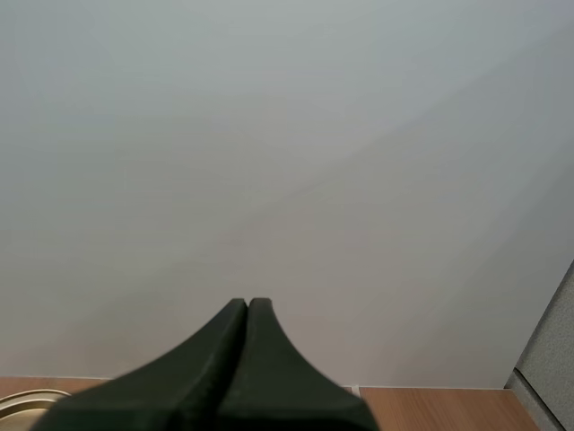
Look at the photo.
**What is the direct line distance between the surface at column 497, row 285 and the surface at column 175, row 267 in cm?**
44.5 cm.

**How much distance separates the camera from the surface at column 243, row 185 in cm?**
40.8 cm.

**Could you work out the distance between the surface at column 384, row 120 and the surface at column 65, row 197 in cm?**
38.1 cm.

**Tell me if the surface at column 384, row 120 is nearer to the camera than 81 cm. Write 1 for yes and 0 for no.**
1

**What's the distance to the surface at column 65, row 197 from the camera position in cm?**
41.1 cm.

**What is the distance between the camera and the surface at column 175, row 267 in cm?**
45.8 cm.

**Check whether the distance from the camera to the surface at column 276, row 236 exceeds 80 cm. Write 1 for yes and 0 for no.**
0

